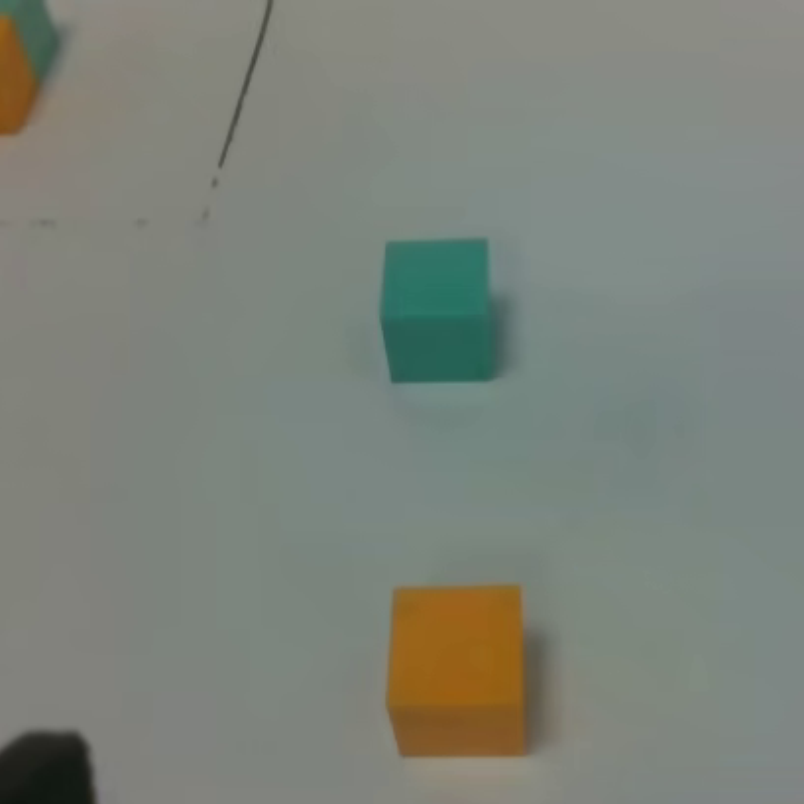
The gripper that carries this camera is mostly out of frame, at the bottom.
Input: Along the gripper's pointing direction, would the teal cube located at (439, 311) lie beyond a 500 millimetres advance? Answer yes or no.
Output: no
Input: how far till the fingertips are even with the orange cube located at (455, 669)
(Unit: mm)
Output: about 202 millimetres
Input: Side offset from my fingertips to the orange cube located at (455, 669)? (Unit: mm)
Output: 6 millimetres left
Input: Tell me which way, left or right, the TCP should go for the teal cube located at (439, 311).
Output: left
